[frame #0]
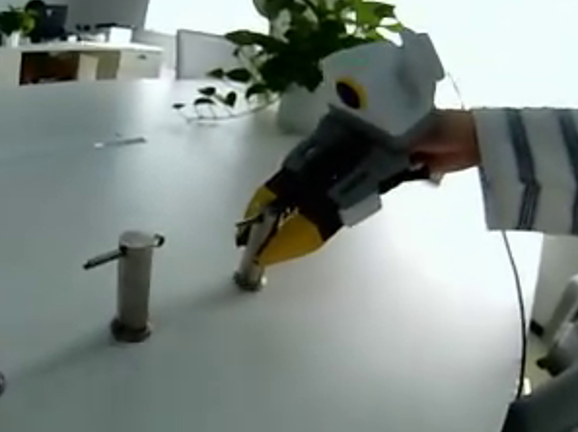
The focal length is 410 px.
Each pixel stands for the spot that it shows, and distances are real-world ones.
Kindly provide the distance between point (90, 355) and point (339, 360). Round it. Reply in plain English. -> About 16 cm apart.
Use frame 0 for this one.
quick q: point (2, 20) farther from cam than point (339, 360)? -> Yep.
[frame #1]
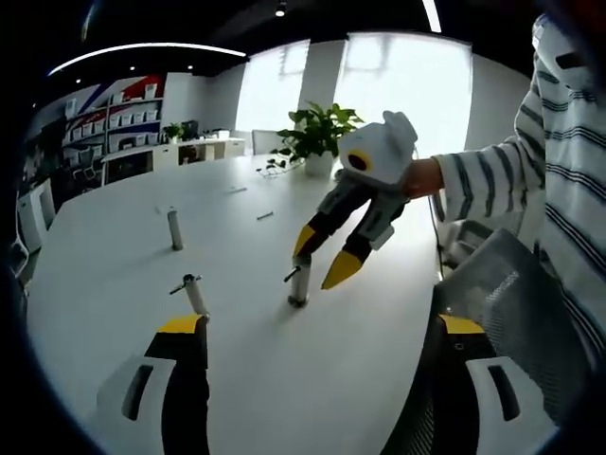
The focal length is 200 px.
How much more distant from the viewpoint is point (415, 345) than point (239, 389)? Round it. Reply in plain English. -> Roughly 7 cm farther from the camera.
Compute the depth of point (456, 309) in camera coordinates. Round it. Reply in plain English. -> Roughly 24 cm from the viewpoint.
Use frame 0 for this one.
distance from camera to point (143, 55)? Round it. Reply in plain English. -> Point (143, 55) sits about 294 cm away.
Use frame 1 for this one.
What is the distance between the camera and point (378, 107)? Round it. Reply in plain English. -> About 208 cm.
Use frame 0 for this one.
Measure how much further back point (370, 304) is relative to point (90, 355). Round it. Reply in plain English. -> About 13 cm.
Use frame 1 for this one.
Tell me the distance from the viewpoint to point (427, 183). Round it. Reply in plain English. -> Maybe 22 cm.
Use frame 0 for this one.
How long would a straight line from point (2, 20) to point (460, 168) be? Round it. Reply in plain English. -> 330 cm or so.
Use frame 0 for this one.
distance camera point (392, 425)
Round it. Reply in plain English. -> Roughly 22 cm from the viewpoint.
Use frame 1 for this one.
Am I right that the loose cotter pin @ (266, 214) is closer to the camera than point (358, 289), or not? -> Nope.
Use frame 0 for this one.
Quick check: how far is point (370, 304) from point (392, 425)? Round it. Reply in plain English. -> Close to 13 cm.
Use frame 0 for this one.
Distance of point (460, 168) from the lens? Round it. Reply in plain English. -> It's 32 cm away.
